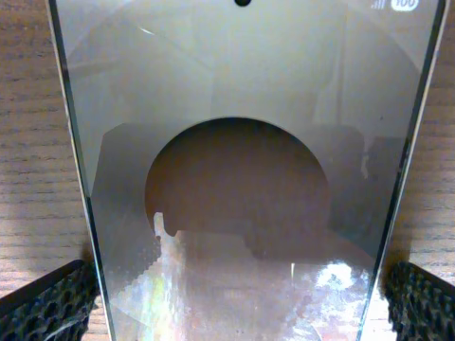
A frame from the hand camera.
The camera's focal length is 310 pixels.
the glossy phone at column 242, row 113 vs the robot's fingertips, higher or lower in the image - higher
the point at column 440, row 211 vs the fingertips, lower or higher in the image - higher
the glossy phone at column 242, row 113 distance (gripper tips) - 2 in
